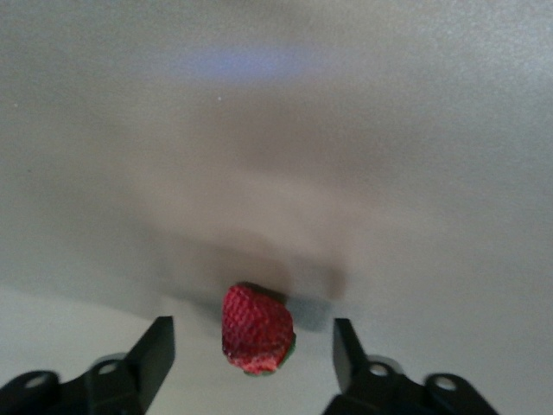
Operator: What horizontal-and-vertical displacement aligns the gripper with the strawberry?
Robot: 0.1 inches right; 0.5 inches up.
